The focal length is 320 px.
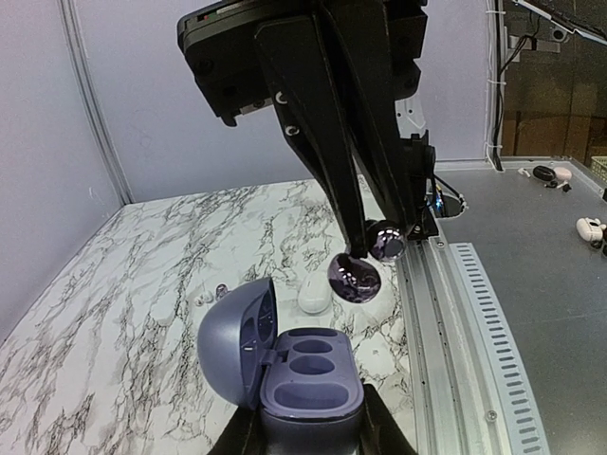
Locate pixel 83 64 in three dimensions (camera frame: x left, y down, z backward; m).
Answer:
(0.617, -0.462, -0.641)

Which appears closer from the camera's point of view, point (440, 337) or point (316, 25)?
point (316, 25)

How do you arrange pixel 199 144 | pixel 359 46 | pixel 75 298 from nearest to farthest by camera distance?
pixel 359 46 < pixel 75 298 < pixel 199 144

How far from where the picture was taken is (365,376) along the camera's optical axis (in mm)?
303

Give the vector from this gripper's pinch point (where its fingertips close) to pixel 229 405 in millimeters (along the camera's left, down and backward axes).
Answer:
(84, 126, -203)

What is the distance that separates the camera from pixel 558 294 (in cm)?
33.3

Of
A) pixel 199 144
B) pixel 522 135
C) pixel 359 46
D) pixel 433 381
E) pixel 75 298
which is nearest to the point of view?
pixel 359 46

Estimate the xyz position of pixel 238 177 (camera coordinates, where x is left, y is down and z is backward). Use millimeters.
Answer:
(183, -145, -805)

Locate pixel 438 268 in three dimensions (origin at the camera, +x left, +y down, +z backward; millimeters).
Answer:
(-179, 48, -419)

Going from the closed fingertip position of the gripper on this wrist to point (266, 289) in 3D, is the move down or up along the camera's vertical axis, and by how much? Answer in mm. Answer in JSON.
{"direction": "up", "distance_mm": 36}

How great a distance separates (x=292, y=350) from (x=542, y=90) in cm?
280.9

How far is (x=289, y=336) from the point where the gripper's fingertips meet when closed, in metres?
0.026

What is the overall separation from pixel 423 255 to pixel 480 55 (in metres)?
0.485

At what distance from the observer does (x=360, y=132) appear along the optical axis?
0.097 meters

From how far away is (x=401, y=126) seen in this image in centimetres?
44.2

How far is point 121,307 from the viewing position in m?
0.449

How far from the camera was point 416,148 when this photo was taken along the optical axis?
451 mm

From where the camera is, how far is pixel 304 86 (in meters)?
0.089

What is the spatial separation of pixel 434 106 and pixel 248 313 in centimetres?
70.7

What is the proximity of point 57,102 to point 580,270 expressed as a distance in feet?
3.724

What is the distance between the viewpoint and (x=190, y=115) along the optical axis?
2.368 ft

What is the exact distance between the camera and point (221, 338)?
0.070 m

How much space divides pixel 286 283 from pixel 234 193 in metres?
0.362

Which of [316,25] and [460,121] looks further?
[460,121]

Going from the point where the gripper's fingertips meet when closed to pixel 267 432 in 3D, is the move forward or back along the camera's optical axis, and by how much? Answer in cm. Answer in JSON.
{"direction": "back", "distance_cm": 2.5}

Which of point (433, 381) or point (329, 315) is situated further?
point (329, 315)

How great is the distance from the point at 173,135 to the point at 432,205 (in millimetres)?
649
